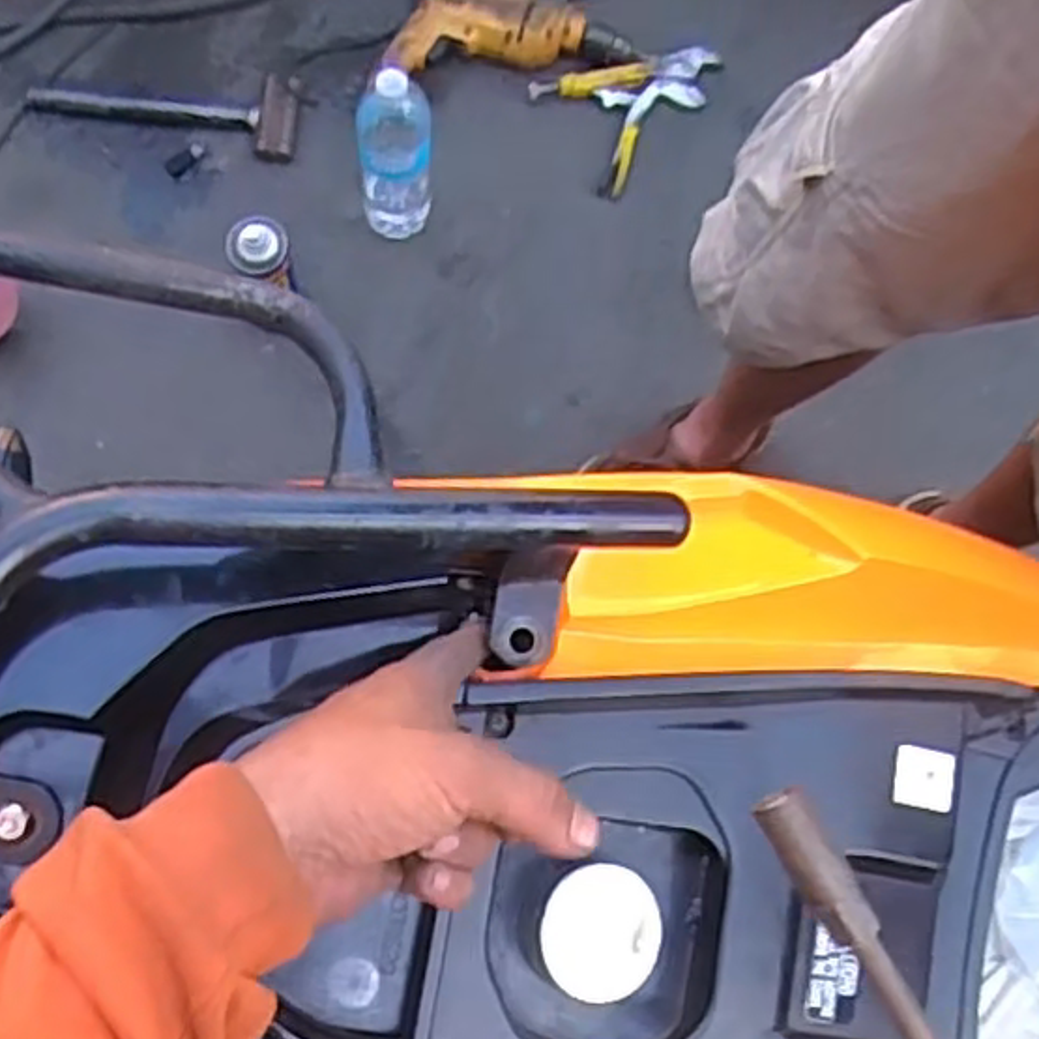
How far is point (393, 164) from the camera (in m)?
1.142
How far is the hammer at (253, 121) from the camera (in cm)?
132.3
